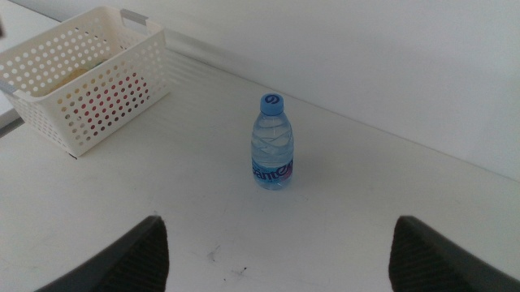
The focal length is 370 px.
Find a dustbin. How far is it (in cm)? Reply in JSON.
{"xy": [81, 77], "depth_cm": 56.0}
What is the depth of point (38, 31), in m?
0.917
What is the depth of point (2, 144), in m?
0.673
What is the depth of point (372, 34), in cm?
58.3
